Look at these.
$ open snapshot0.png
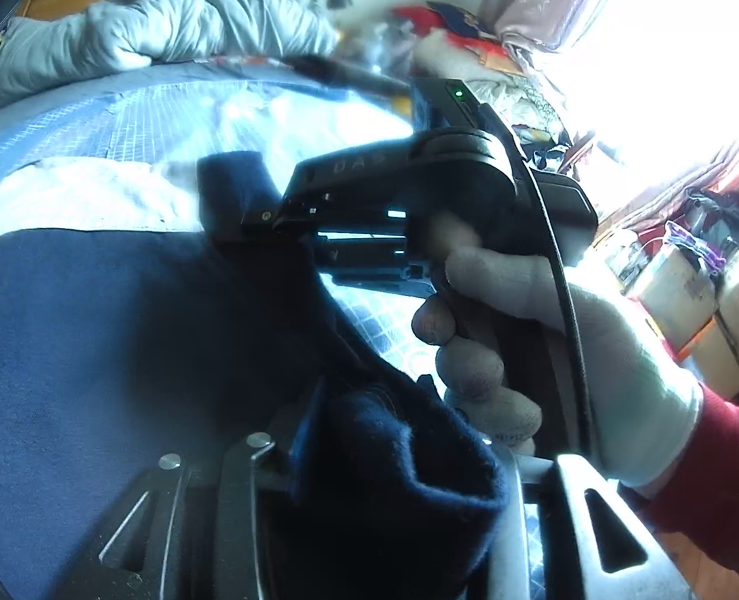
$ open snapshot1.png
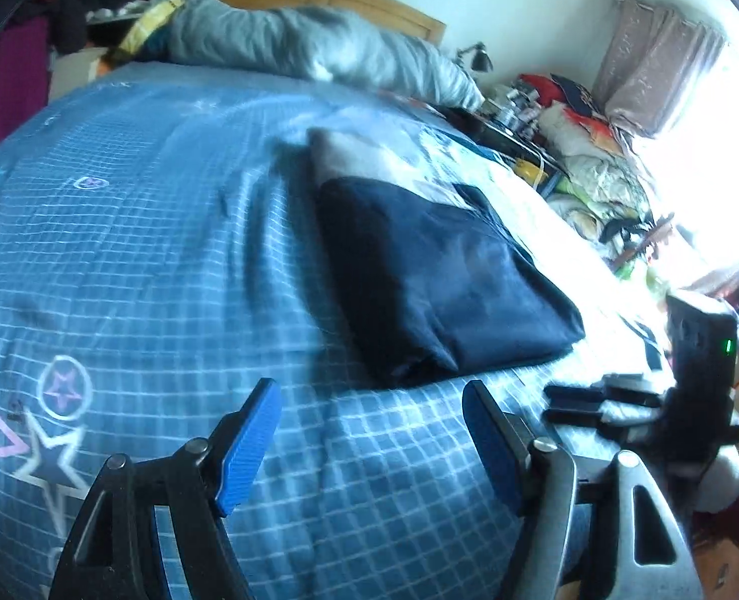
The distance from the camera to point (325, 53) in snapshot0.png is 96.1 cm.
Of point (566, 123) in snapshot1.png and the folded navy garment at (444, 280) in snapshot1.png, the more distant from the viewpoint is point (566, 123) in snapshot1.png.
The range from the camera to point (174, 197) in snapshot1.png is 25.7 cm.
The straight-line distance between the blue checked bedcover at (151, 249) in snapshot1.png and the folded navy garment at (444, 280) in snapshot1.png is 24.7 cm.
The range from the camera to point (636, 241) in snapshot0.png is 92.9 cm.
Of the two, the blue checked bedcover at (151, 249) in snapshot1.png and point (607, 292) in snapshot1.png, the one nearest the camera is the blue checked bedcover at (151, 249) in snapshot1.png.
